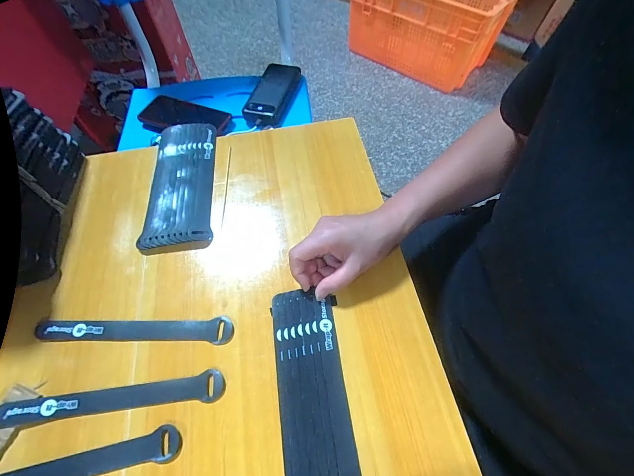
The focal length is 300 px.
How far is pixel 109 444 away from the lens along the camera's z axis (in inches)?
10.75

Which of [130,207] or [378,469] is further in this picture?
[130,207]

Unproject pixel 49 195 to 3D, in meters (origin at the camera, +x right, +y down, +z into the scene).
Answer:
(-0.346, -0.055, 0.386)

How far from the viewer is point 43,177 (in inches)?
15.26

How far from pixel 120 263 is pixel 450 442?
15.89 inches

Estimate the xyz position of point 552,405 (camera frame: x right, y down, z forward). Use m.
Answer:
(0.157, 0.112, 0.200)

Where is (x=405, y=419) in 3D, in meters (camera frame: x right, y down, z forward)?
(0.081, 0.164, 0.271)

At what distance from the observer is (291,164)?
43.0cm

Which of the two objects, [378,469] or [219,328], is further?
[219,328]

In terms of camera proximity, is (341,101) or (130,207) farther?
(341,101)

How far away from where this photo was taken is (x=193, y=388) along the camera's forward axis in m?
0.29

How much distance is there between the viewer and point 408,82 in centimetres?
164.2

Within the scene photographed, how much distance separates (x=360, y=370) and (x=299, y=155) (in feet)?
0.98

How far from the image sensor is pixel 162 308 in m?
0.33

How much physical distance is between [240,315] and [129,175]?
0.942 ft

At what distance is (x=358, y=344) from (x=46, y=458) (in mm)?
304

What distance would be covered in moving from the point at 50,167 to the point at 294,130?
341 mm

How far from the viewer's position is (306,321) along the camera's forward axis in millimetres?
311

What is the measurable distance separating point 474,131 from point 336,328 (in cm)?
28.3

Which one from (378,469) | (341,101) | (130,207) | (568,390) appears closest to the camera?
(568,390)

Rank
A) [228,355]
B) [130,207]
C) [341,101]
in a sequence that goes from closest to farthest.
[228,355], [130,207], [341,101]

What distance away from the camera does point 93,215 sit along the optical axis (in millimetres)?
412

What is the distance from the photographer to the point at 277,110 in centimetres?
62.8
